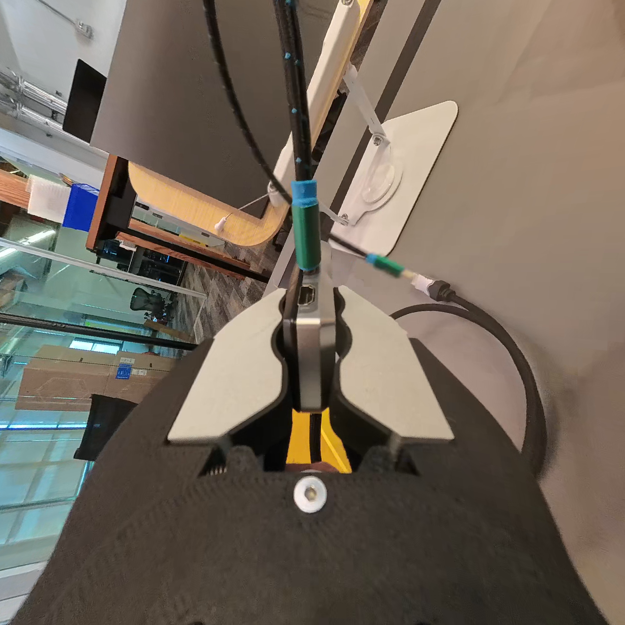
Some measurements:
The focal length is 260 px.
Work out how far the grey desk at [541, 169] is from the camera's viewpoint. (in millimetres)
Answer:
246
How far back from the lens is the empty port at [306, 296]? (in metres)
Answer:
0.099
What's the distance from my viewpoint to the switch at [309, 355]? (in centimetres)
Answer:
8.9
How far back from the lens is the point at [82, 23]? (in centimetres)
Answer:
283.0
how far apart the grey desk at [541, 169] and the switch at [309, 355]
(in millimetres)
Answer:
306
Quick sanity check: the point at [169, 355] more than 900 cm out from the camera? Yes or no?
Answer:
No.
